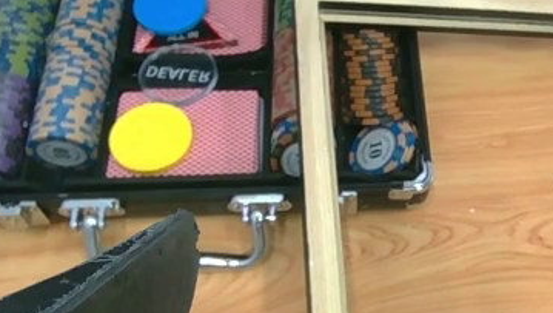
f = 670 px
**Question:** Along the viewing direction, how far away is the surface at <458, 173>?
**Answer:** The depth of the surface at <458, 173> is 42.4 cm.

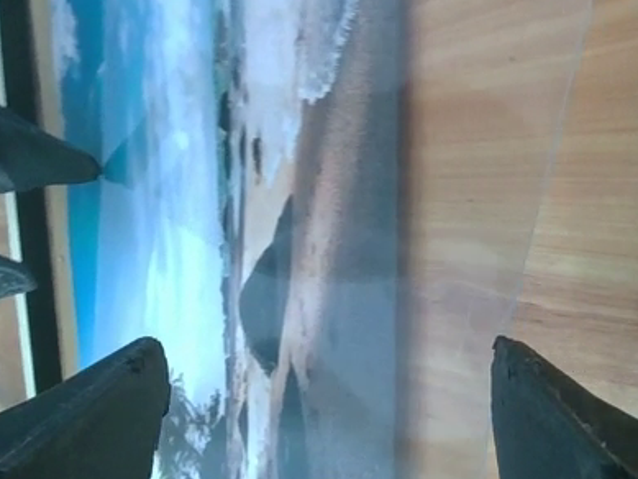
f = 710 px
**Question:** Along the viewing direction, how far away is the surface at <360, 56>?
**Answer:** The depth of the surface at <360, 56> is 21.5 cm.

